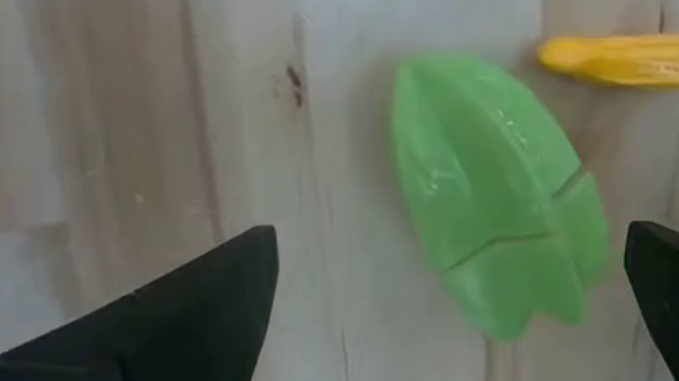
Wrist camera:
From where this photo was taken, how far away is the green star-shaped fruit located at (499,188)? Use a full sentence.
The camera depth at the green star-shaped fruit located at (499,188) is 12.5 centimetres.
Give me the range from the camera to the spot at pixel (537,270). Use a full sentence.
Looking through the camera, the spot at pixel (537,270) is about 12.8 centimetres away.
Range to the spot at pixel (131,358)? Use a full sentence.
From the lens, the spot at pixel (131,358) is about 6.4 centimetres away.
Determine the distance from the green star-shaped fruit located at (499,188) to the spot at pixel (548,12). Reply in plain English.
Straight-line distance, the green star-shaped fruit located at (499,188) to the spot at pixel (548,12): 6.2 centimetres.
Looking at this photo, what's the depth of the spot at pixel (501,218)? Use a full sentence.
The distance between the camera and the spot at pixel (501,218) comes out to 12.5 centimetres.
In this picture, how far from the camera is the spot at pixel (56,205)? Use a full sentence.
In camera coordinates, the spot at pixel (56,205) has a depth of 13.6 centimetres.
